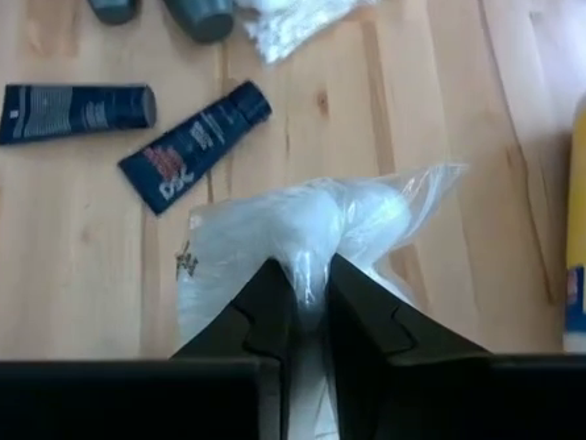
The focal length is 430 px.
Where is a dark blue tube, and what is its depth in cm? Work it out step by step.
Position in the image: (162, 170)
Edges: (136, 190), (262, 96)
Apparent size = √((262 - 136)² + (190 - 96)²) = 157 px
True size ≈ 10.2 cm
Distance from the camera = focal length × true size / apparent size = 430 × 10.2 / 157 = 27.9 cm
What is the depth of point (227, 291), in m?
0.12
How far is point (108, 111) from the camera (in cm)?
26.6
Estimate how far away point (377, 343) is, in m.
0.06
